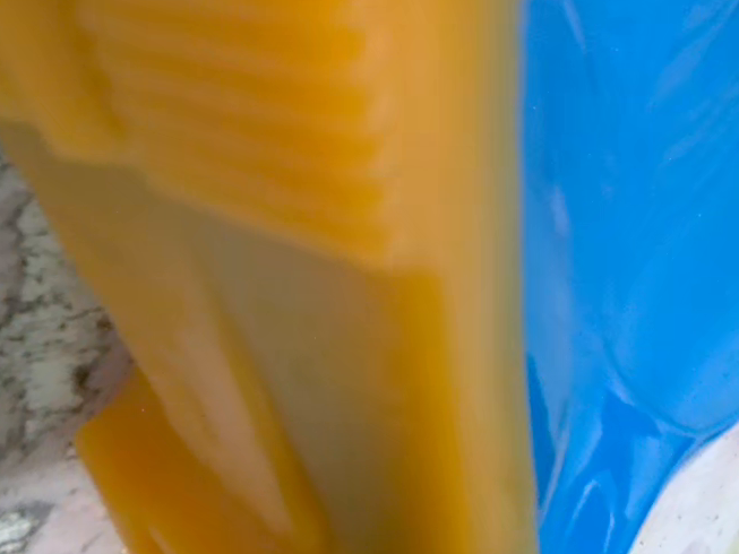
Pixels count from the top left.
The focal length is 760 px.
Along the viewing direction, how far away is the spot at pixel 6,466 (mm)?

Roughly 108 mm.

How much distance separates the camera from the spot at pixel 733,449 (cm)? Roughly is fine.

Roughly 27 cm.

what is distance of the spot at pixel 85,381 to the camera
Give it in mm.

Roughly 111 mm.

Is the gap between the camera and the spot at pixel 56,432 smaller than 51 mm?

No.

